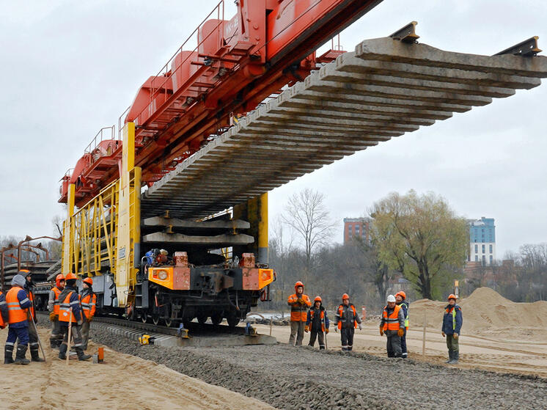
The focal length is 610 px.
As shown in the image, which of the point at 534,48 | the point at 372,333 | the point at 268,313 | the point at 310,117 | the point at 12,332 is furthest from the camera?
the point at 268,313

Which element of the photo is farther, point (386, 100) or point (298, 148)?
point (298, 148)

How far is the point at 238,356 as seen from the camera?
33.2ft

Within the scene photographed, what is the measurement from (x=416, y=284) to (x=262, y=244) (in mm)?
31883

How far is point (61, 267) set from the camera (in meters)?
22.2

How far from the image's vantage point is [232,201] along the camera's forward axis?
13602mm

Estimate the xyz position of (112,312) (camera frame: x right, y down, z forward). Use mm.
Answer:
(-4969, 3305, 18781)

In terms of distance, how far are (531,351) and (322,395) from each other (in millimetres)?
13579

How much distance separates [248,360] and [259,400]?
8.03ft

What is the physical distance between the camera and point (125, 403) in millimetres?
7156

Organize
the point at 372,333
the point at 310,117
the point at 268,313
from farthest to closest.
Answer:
the point at 268,313 → the point at 372,333 → the point at 310,117

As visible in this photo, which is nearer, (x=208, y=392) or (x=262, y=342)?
(x=208, y=392)

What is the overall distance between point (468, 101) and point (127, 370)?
657 cm

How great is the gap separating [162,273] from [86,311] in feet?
5.13

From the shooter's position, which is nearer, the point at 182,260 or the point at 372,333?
the point at 182,260

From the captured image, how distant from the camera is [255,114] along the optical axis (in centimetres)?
884

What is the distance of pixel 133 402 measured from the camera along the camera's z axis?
725cm

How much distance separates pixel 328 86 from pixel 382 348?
11.3 metres

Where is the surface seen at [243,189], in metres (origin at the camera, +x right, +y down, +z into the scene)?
(-0.62, -0.32, 12.65)

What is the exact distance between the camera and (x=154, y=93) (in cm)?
1529

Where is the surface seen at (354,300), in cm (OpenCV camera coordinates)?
(680, 800, 5106)

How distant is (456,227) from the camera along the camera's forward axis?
138 ft

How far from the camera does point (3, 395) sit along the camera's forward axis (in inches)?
294
